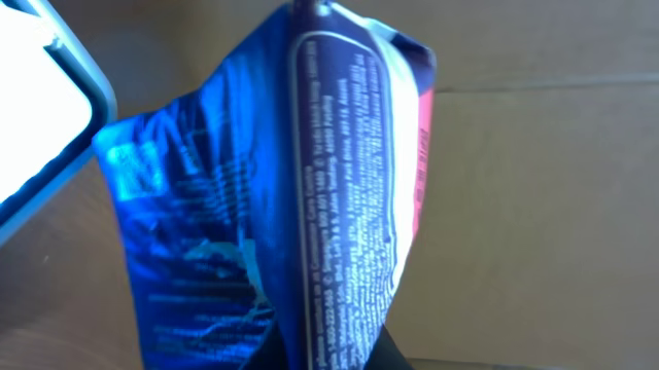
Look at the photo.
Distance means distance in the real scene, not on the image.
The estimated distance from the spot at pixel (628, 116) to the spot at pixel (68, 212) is 36.6 centimetres.
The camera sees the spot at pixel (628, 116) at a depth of 21.7 centimetres.
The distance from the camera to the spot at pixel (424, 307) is 47.2 centimetres.
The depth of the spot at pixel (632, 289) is 36.7 centimetres.
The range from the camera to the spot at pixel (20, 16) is 11.2 centimetres.
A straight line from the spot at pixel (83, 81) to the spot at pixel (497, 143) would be 25.5 centimetres long.
